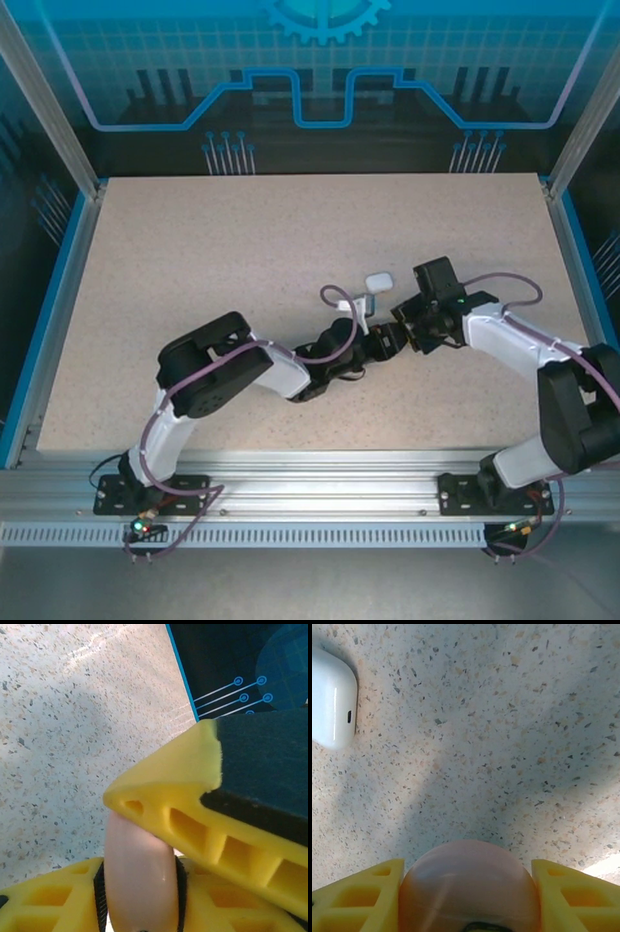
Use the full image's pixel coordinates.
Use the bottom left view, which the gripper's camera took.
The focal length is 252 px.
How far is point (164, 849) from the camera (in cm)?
6.7
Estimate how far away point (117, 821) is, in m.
0.072
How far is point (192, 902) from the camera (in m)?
0.061
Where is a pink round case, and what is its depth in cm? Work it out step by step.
Position in the image: (137, 843)
Opposite edges: (104, 871), (175, 871)
Size in the image = 175 - 104 = 71 px
Actual size ≈ 1.9 cm
Depth = focal length * actual size / size in the image = 252 * 1.9 / 71 = 6.7 cm
